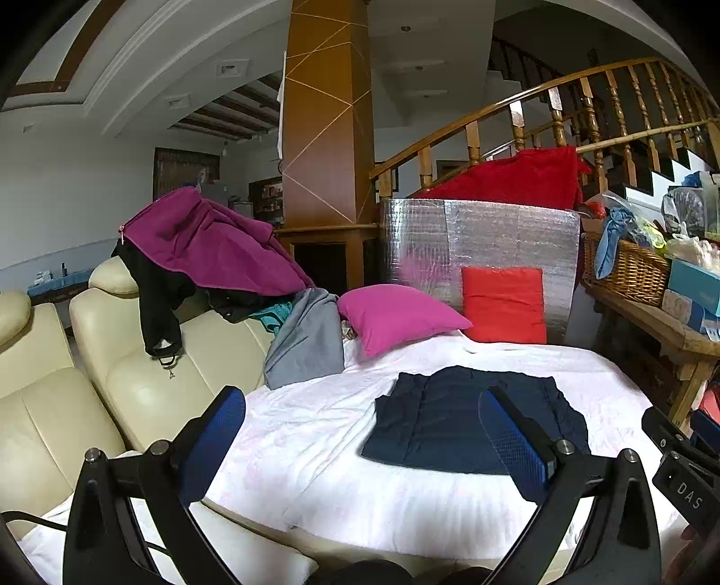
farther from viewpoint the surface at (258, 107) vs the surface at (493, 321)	surface at (258, 107)
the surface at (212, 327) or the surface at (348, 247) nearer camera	surface at (212, 327)
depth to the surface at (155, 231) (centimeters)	51.7
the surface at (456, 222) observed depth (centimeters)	114.2
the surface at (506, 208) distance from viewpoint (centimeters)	103.3
